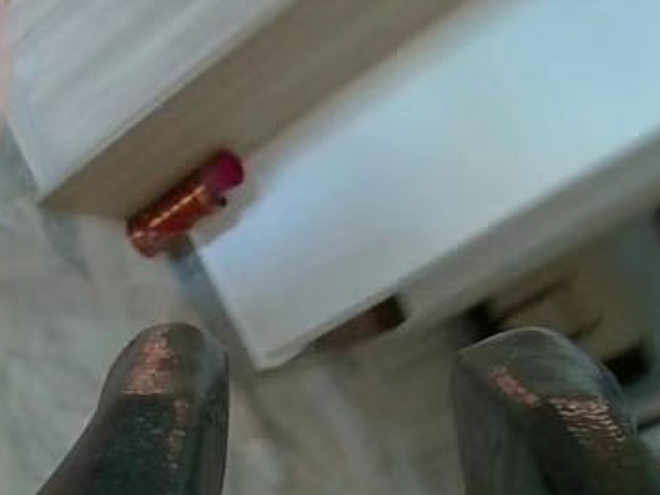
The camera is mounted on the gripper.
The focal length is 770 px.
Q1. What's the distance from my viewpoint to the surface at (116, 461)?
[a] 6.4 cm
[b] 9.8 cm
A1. a

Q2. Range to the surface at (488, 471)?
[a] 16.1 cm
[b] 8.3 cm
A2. b

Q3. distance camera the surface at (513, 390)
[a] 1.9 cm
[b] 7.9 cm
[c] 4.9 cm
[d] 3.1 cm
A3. b

